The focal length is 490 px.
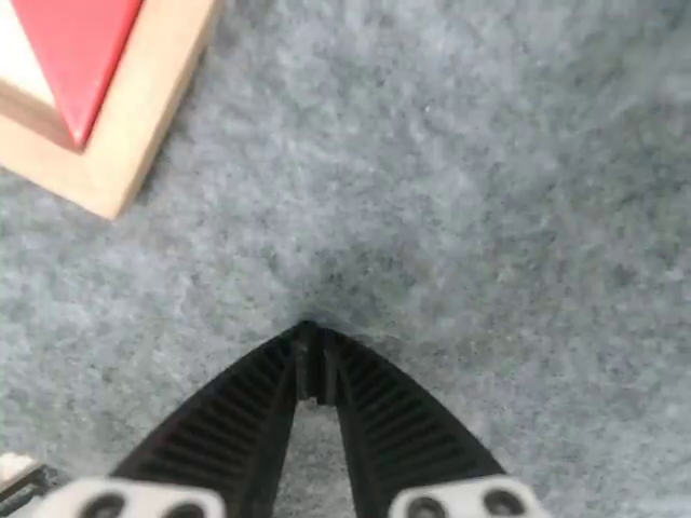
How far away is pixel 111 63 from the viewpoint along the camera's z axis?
8.3 centimetres

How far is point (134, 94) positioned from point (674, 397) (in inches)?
5.43

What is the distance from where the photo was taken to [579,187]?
100mm

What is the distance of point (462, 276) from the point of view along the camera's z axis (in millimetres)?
108

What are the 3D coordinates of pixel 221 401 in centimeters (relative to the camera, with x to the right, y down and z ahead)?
(-2.6, 2.7, 9.4)

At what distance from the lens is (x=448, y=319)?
0.368 feet

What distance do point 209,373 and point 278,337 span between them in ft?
0.072

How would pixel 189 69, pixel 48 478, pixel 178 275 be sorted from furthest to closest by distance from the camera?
pixel 48 478 > pixel 178 275 > pixel 189 69

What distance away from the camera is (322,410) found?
12.0 centimetres

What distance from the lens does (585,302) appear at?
0.110m

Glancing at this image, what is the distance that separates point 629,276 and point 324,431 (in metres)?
0.080

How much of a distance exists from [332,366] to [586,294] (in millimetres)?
59

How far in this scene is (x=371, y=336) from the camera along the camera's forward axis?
11.4cm

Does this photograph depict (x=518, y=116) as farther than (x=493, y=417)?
No

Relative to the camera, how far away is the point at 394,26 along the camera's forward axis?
8.9cm

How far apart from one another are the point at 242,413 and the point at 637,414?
3.84 inches

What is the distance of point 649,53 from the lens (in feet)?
0.296

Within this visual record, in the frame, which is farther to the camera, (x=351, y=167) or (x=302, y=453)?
(x=302, y=453)

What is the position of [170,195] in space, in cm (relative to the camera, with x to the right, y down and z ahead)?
(-3.9, -1.3, 10.1)

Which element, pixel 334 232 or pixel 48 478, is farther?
pixel 48 478

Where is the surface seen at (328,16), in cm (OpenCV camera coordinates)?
(-0.5, -4.4, 8.8)

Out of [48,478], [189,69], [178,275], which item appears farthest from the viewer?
[48,478]
